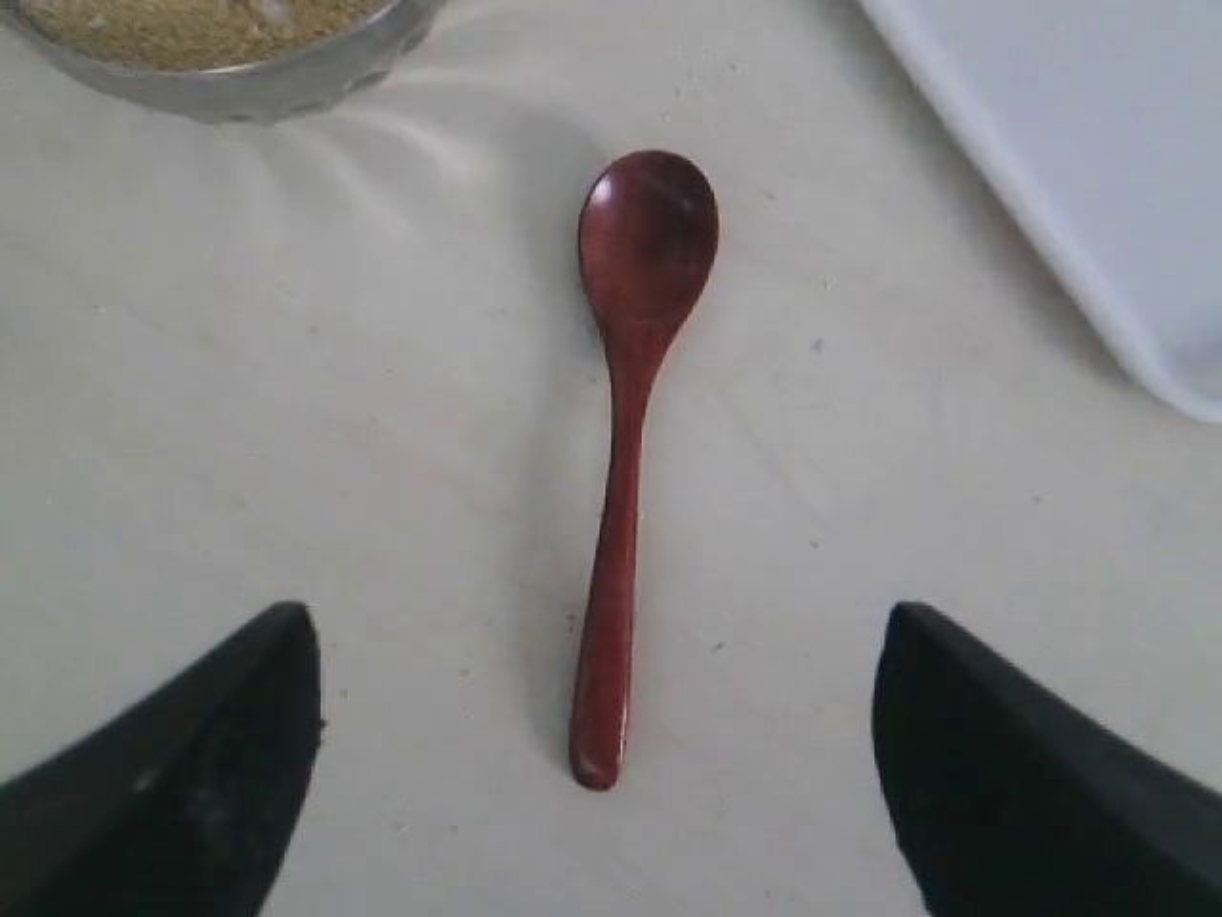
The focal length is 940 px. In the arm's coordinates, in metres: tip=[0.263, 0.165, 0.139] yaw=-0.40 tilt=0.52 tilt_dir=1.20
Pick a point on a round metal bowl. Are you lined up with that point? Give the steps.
Round metal bowl: pixel (302, 81)
Where the gripper would land: (599, 617)
Error right in the picture ≈ -0.079 m
Error up in the picture ≈ 0.135 m
Picture right, in the arm's axes = (cos(yaw), sin(yaw)) = (cos(-0.40), sin(-0.40)) = (0.921, -0.389)
Picture up, in the arm's axes = (-sin(yaw), cos(yaw)) = (0.389, 0.921)
Move = error right * picture right + error up * picture up = -0.079 * (0.921, -0.389) + 0.135 * (0.389, 0.921) = (-0.020, 0.155) m
Target = tip + move = (0.263, 0.165) + (-0.020, 0.155) = (0.243, 0.320) m
Distance to move = sqrt((-0.020)^2 + 0.155^2) = 0.156 m
Lined up (within 0.02 m)? 0.156 >= 0.02, so no
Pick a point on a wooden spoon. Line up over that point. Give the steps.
Wooden spoon: pixel (646, 237)
Where the gripper would land: (599, 617)
Error right in the picture ≈ 0.011 m
Error up in the picture ≈ 0.109 m
Picture right, in the arm's axes = (cos(yaw), sin(yaw)) = (cos(-0.40), sin(-0.40)) = (0.921, -0.389)
Picture up, in the arm's axes = (-sin(yaw), cos(yaw)) = (0.389, 0.921)
Move = error right * picture right + error up * picture up = 0.011 * (0.921, -0.389) + 0.109 * (0.389, 0.921) = (0.053, 0.096) m
Target = tip + move = (0.263, 0.165) + (0.053, 0.096) = (0.316, 0.261) m
Distance to move = sqrt(0.053^2 + 0.096^2) = 0.110 m
Already lined up (within 0.02 m)? 0.110 >= 0.02, so no
